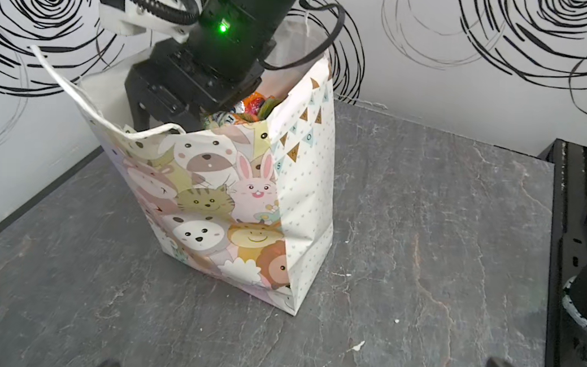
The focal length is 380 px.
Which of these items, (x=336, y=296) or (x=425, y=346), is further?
(x=336, y=296)

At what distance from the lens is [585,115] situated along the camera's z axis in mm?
601

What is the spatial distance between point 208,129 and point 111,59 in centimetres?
48.6

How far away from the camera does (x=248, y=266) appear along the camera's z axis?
0.42 metres

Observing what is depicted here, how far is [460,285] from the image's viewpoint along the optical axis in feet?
1.58

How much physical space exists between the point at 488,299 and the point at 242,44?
40.6 centimetres

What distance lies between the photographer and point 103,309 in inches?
18.88

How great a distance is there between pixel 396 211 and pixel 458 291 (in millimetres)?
134

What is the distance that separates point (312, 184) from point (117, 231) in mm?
336

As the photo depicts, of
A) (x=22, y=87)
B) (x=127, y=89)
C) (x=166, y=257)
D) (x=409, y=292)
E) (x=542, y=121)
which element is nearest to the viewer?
(x=127, y=89)

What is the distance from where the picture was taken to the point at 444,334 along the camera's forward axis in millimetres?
442

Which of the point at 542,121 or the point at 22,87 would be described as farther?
the point at 542,121

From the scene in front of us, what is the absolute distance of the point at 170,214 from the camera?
377 millimetres

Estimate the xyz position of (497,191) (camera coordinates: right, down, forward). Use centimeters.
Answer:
(31.7, 1.0, 58.1)

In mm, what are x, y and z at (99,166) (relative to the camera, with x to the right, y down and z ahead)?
(-325, -29, 648)

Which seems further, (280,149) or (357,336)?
(357,336)

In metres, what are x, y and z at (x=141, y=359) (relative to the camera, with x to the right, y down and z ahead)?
(-0.167, 0.181, 0.438)

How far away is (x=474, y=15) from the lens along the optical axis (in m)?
0.59

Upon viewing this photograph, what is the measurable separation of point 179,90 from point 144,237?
12.35 inches

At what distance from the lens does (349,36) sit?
72.5 centimetres

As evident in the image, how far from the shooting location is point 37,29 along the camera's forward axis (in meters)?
0.56

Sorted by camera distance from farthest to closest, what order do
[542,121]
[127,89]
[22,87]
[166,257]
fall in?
[542,121] → [22,87] → [166,257] → [127,89]

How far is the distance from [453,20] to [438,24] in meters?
0.02
